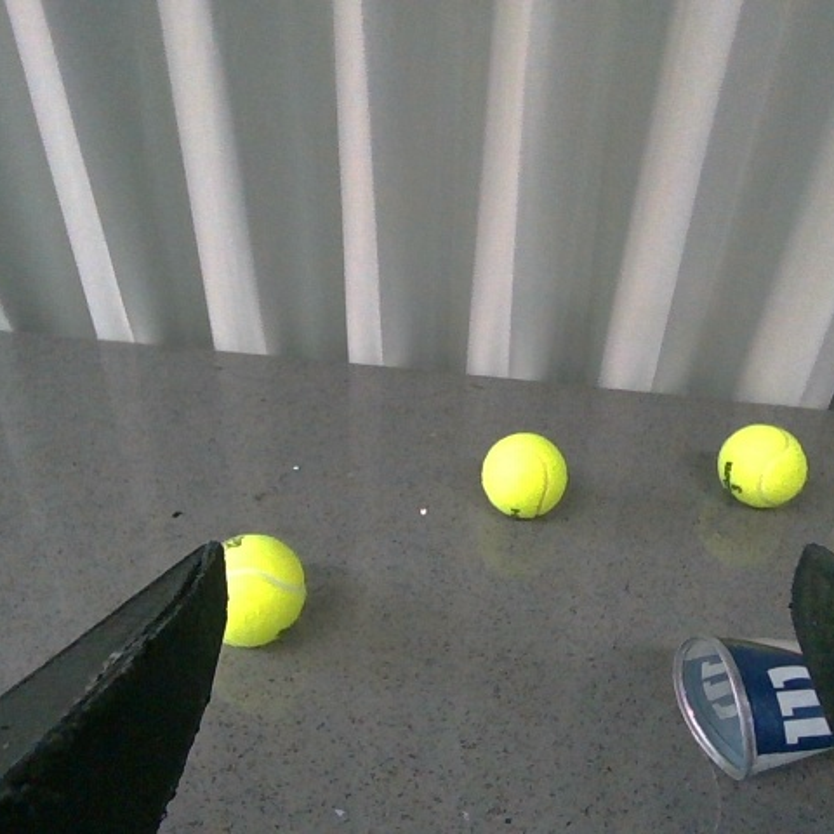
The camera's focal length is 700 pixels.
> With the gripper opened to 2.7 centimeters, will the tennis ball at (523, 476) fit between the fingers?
No
